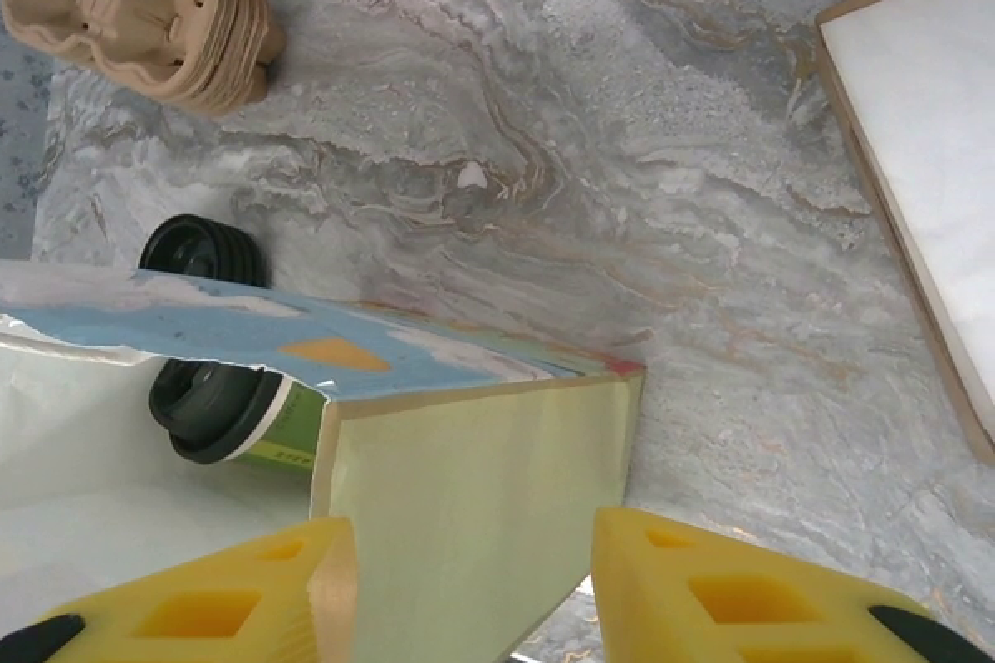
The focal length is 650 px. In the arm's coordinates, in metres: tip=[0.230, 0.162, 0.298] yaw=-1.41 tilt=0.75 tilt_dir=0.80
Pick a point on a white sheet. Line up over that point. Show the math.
White sheet: at (912, 54)
Where the gripper would land: (738, 425)
Gap right in the image: about 0.089 m
Gap up in the image: about 0.160 m
Image right, in the arm's axes = (cos(yaw), sin(yaw)) = (cos(-1.41), sin(-1.41)) = (0.160, -0.987)
Image up, in the arm's axes = (-sin(yaw), cos(yaw)) = (0.987, 0.160)
Move = gap right * image right + gap up * image up = 0.089 * (0.160, -0.987) + 0.160 * (0.987, 0.160) = (0.172, -0.062) m
Target = tip + move = (0.230, 0.162) + (0.172, -0.062) = (0.402, 0.100) m
Length of the move = sqrt(0.172^2 + (-0.062)^2) = 0.183 m
Lined up before moving (within 0.02 m)? 0.183 >= 0.02, so no
